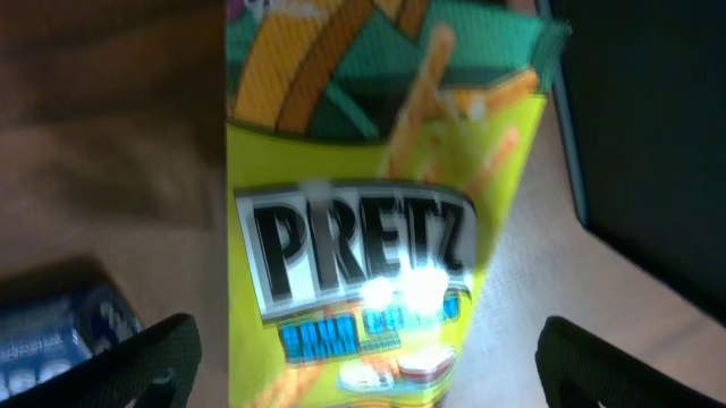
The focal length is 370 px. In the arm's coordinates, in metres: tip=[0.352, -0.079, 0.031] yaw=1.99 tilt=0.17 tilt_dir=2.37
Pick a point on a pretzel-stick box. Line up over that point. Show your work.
Pretzel-stick box: pixel (387, 100)
Where the gripper would land: (356, 311)
Offset right in the picture: about 0.008 m
Offset up in the picture: about 0.058 m
Picture right, in the arm's axes = (cos(yaw), sin(yaw)) = (cos(1.99), sin(1.99)) = (-0.407, 0.913)
Picture up, in the arm's axes = (-sin(yaw), cos(yaw)) = (-0.913, -0.407)
Move = offset right * picture right + offset up * picture up = 0.008 * (-0.407, 0.913) + 0.058 * (-0.913, -0.407) = (-0.056, -0.016) m
Target = tip + move = (0.352, -0.079) + (-0.056, -0.016) = (0.296, -0.095) m
Distance to move = sqrt((-0.056)^2 + (-0.016)^2) = 0.058 m
Lined up to begin with (within 0.02 m)? 0.058 >= 0.02, so no
